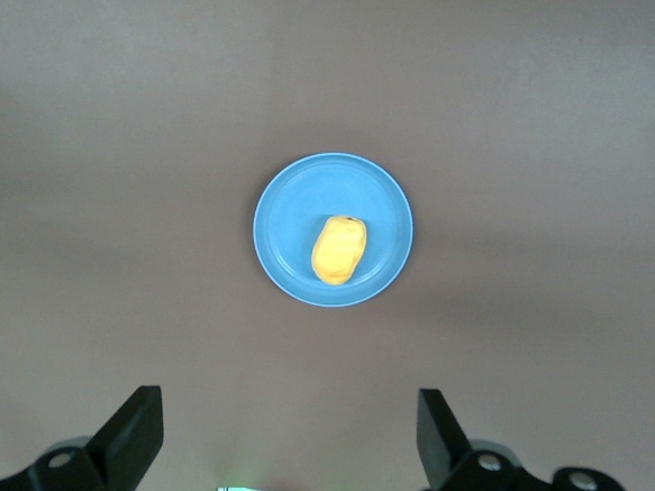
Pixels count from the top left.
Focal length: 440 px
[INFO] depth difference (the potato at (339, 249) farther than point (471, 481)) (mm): 419
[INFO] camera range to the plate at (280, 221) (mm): 552
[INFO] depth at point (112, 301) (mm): 591
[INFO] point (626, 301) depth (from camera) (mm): 585
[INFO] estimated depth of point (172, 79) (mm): 510
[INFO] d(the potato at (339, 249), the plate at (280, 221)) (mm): 89
